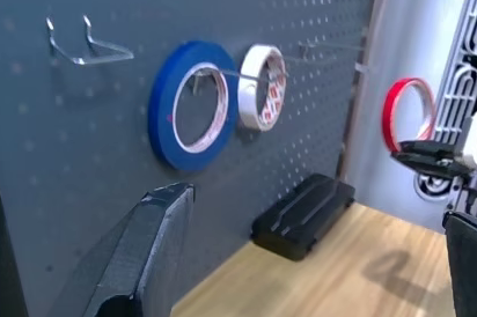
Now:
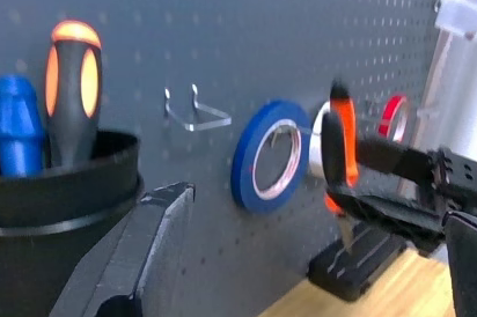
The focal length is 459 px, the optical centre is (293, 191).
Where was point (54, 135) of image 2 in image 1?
out of view
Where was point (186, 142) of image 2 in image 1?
[85, 86]
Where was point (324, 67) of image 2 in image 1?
[247, 5]
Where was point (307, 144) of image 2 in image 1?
[235, 90]
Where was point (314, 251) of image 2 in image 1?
[256, 211]
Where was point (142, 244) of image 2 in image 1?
on the gripper
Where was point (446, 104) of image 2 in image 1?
[386, 55]
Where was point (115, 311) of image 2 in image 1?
on the gripper
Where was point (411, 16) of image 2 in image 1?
out of view
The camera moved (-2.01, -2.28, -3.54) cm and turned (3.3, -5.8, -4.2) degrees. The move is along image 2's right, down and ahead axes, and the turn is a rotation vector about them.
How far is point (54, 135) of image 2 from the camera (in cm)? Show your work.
In image 1: out of view, so can't triangulate
Estimated depth ≈ 22.5 cm
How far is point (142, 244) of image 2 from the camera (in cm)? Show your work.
In image 1: it moves with the camera, so can't triangulate
Estimated depth ≈ 9.4 cm
